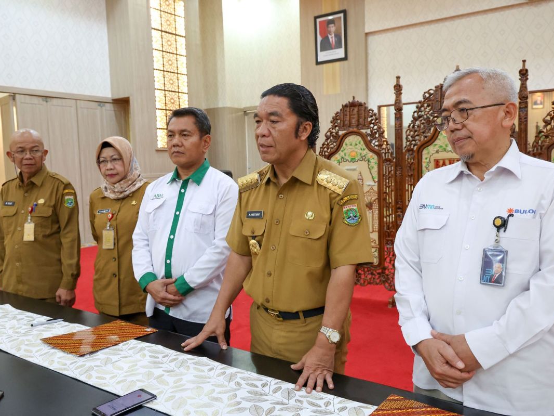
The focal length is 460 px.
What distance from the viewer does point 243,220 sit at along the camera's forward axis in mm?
1736

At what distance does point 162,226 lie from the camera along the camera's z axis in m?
2.18

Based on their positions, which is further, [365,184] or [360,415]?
[365,184]

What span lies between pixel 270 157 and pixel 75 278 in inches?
68.6

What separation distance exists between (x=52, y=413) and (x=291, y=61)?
29.4 feet

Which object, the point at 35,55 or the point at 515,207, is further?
the point at 35,55

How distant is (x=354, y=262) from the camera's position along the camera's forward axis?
4.89ft

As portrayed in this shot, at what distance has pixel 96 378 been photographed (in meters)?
1.28

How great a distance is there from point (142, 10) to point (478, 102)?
319 inches

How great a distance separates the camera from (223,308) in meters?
1.70

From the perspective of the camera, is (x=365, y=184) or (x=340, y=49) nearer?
(x=365, y=184)

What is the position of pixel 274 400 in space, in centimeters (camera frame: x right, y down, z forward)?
(-1, 48, 114)

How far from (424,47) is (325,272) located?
654 centimetres

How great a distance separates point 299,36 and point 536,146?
237 inches

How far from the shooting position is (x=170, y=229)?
216 cm

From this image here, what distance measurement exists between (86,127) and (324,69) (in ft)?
14.0

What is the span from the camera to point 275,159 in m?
1.59

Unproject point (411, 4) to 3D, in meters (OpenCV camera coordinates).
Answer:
(2.09, -3.14, 7.14)

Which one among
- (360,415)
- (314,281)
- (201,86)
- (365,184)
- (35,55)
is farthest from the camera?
(201,86)

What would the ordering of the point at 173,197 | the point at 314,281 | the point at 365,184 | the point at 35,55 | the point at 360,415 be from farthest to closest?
1. the point at 35,55
2. the point at 365,184
3. the point at 173,197
4. the point at 314,281
5. the point at 360,415

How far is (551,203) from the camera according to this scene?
130 cm

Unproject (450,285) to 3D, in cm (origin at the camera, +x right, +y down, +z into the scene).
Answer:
(53, 24, 141)

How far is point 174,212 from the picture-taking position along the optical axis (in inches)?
86.0
